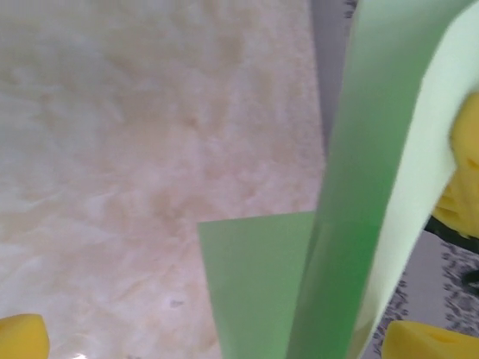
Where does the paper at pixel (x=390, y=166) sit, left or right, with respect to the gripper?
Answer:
Right, judging by the image.
